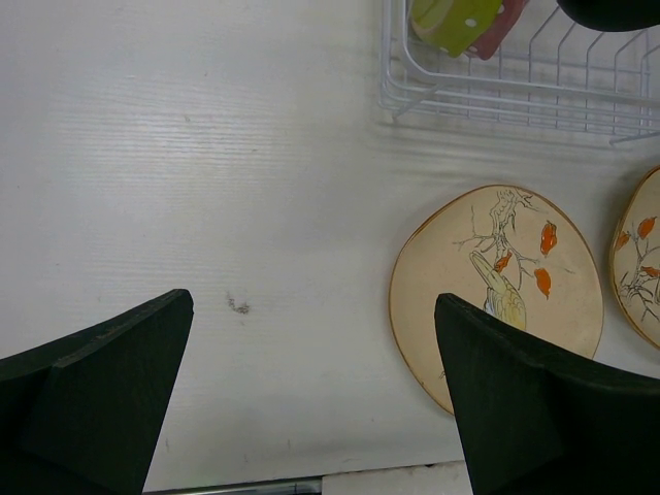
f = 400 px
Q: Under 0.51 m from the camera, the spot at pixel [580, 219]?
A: yes
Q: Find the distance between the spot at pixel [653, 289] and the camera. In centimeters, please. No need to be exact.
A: approx. 39 cm
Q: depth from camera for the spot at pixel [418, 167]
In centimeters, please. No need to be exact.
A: approx. 36 cm
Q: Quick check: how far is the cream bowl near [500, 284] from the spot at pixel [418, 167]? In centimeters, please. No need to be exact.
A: approx. 13 cm
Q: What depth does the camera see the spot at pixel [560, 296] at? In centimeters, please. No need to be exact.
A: approx. 37 cm
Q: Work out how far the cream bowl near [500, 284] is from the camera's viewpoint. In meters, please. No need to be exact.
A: approx. 0.36 m
